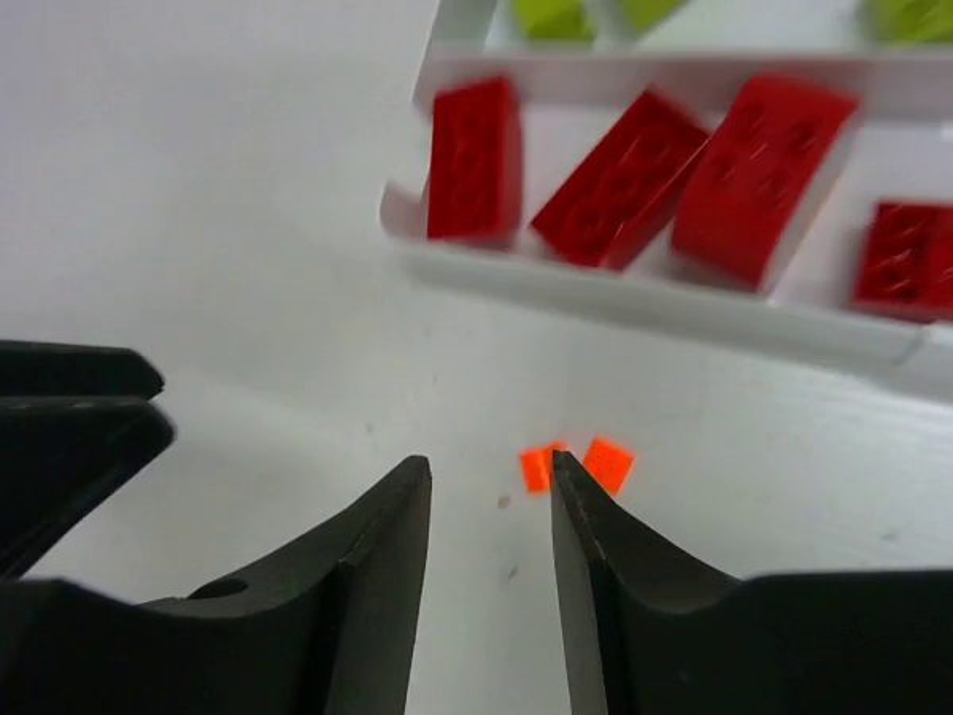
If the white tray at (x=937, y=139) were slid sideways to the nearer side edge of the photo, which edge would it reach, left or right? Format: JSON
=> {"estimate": "right"}
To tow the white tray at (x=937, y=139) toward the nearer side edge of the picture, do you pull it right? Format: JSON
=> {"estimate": "yes"}
